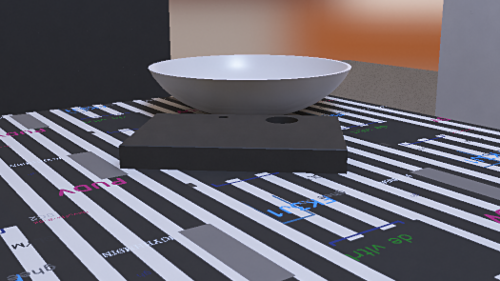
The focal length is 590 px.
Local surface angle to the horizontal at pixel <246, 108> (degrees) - 35 degrees
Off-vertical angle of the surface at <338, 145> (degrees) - 89 degrees
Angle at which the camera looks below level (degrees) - 14 degrees
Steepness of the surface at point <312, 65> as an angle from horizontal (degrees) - 59 degrees
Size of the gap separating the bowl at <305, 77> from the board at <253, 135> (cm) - 2.0 centimeters
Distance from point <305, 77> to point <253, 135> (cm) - 9.9 centimeters
